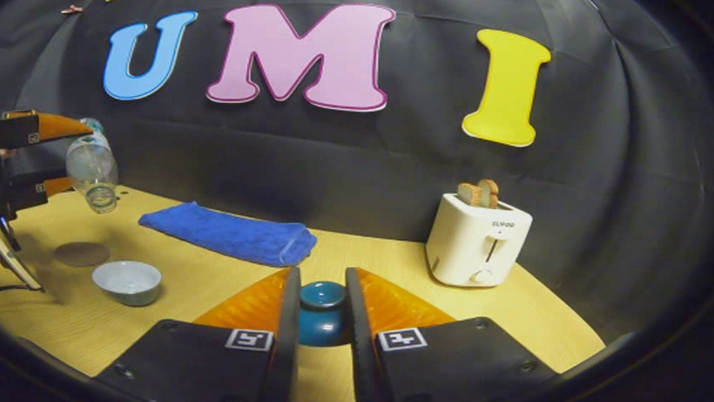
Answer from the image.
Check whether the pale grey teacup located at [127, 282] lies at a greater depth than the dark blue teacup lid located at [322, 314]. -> Yes
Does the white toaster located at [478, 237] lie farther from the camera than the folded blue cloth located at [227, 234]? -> No
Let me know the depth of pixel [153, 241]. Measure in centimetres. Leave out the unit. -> 39.1
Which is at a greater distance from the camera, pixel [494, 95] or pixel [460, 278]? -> pixel [494, 95]
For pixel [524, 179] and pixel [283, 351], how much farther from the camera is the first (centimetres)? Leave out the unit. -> 44.3
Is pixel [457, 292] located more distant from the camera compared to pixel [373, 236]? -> No
